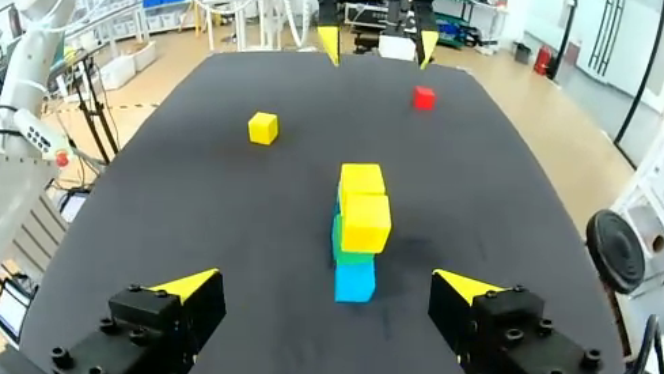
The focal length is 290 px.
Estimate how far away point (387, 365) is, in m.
0.189
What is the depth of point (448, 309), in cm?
8.4
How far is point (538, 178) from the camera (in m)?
0.372
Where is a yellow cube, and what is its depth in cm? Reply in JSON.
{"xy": [365, 231], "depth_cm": 18.8}
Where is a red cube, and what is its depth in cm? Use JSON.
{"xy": [424, 95], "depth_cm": 47.2}
